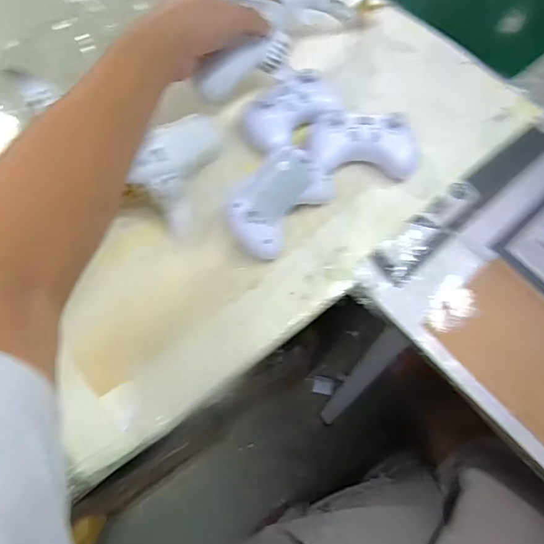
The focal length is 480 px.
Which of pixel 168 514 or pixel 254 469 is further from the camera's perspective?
pixel 254 469

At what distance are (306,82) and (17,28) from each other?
0.402m

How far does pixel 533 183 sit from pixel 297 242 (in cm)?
26.7

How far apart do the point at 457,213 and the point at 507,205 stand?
0.058 metres

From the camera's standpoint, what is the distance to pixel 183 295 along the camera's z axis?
0.433 m

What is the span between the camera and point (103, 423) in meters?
0.380

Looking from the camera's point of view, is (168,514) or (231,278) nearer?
(231,278)

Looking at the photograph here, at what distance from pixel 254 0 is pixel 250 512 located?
3.252ft

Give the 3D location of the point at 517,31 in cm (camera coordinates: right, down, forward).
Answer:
(60.4, -59.6, 115.1)

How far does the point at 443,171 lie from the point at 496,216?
7.1 centimetres

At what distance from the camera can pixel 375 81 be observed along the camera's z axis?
22.21 inches

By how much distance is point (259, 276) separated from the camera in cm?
44.4

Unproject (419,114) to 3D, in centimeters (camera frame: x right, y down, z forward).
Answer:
(16.6, -17.9, 53.1)

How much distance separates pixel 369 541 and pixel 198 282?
1.048 feet

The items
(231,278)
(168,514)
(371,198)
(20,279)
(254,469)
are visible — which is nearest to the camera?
(20,279)

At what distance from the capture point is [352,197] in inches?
19.30

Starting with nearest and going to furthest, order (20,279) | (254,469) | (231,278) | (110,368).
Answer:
1. (20,279)
2. (110,368)
3. (231,278)
4. (254,469)

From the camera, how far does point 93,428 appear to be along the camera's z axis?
0.377 meters

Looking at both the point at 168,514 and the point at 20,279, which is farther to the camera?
the point at 168,514

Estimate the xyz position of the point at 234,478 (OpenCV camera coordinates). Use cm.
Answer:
(-8.5, 45.0, 107.3)

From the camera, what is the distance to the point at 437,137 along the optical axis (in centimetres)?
51.7

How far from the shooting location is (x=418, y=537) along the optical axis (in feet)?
1.698

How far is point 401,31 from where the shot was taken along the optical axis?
1.930ft
